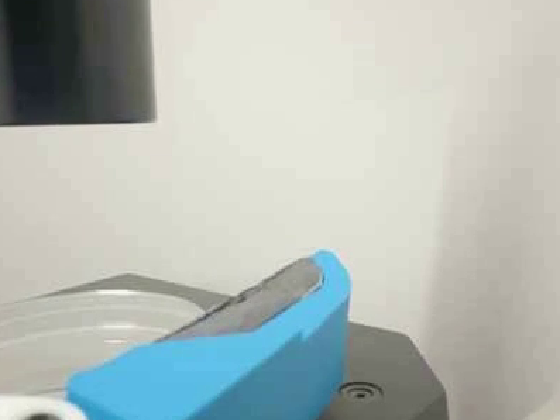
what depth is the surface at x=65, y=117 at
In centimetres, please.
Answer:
Estimated at 14.4 cm.
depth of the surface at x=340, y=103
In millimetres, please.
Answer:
I'd estimate 522 mm.
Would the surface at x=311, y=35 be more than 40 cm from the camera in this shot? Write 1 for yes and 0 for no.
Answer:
1
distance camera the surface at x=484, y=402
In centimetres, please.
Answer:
Somewhere near 50.9 cm.
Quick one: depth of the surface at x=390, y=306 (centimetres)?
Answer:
About 53.8 cm from the camera.
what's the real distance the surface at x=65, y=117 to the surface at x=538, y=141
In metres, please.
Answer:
I get 0.370 m.
